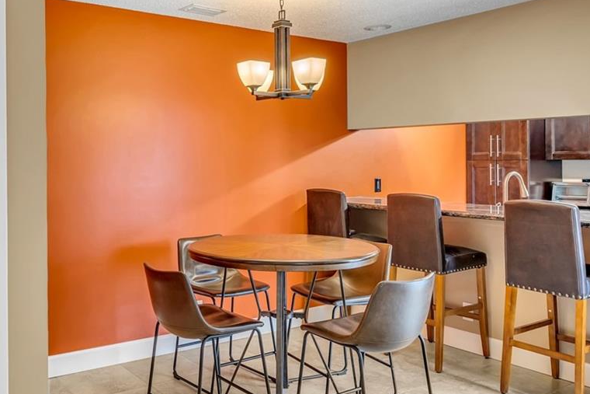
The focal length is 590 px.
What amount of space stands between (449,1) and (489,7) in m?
0.35

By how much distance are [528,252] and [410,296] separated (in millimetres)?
1256

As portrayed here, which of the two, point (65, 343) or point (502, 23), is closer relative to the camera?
point (65, 343)

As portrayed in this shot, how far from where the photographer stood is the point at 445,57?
15.0 feet

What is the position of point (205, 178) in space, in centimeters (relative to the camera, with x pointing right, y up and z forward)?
(-67, 14, 429)

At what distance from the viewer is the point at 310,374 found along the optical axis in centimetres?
385

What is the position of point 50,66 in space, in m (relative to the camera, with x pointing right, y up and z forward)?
(-1.53, 0.82, 3.43)

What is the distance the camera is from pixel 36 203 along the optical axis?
1.84 metres

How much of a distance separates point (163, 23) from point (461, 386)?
298cm

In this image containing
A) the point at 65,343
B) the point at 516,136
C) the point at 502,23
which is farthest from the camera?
the point at 516,136

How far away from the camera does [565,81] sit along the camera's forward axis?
399 centimetres

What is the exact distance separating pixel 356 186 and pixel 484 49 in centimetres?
159

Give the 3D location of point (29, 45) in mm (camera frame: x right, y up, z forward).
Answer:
(-864, 496, 1777)

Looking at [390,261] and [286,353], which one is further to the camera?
[390,261]

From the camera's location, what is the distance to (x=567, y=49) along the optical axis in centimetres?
397

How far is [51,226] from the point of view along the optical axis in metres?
3.52

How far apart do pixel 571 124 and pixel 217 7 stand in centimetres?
401

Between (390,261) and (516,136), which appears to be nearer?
(390,261)

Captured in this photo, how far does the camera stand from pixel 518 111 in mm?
4209

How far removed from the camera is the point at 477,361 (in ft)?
14.3

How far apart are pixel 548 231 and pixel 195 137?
7.32ft

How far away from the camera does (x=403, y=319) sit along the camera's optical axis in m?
2.60

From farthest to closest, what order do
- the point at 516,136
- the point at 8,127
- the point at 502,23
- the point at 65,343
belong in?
the point at 516,136
the point at 502,23
the point at 65,343
the point at 8,127
